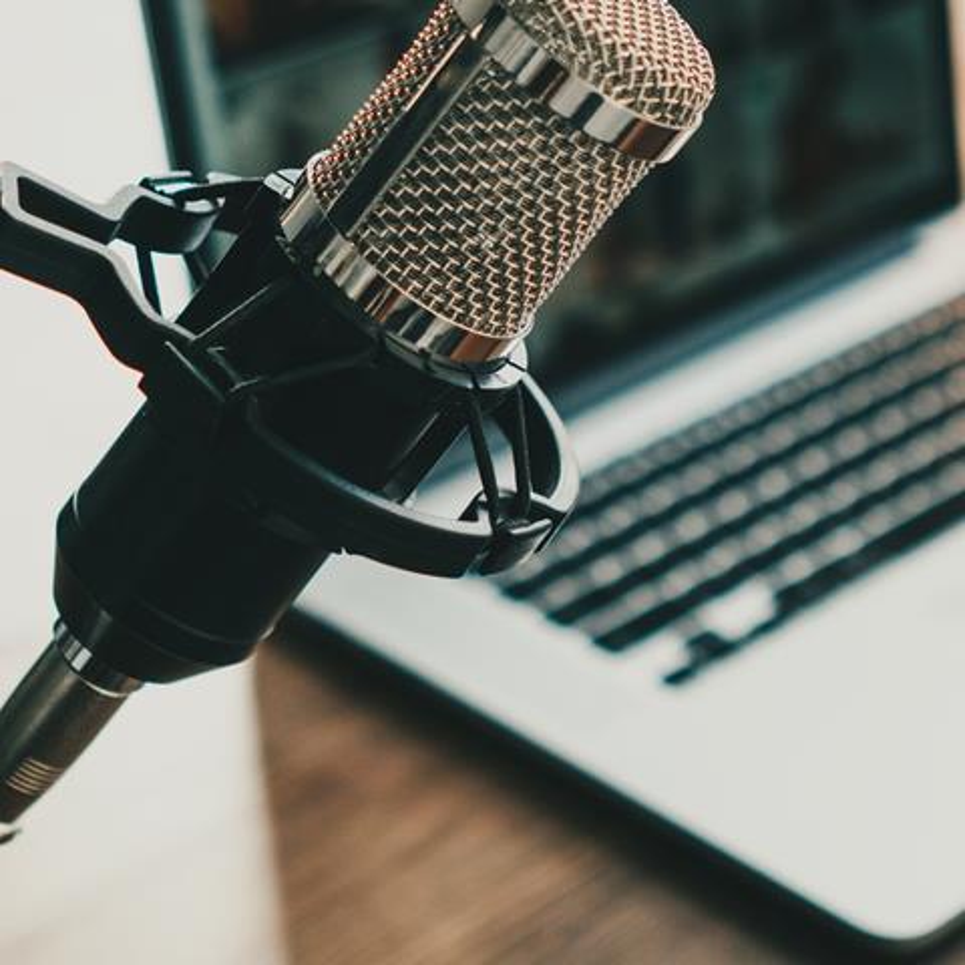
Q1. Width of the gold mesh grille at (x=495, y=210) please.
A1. About 4.0 cm

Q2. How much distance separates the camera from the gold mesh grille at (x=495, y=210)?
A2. About 44.8 cm

